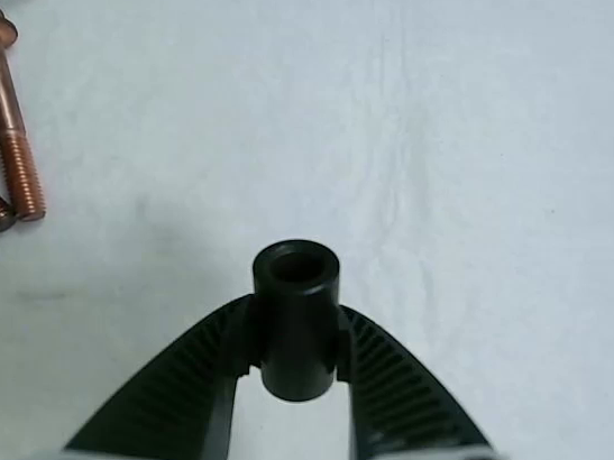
In this image, the depth of the spot at (84, 321) is roughly 6.6 inches.
The sleeve at pixel (298, 300) appears at a camera distance of 4.4 inches.
Between the spot at (140, 205) and the spot at (406, 434), the one lying at greater depth is the spot at (140, 205).
The spot at (253, 410) lies at roughly 6.5 inches from the camera.
The spot at (364, 268) is at a depth of 7.1 inches.
The spot at (88, 450) sits 3.2 inches from the camera.
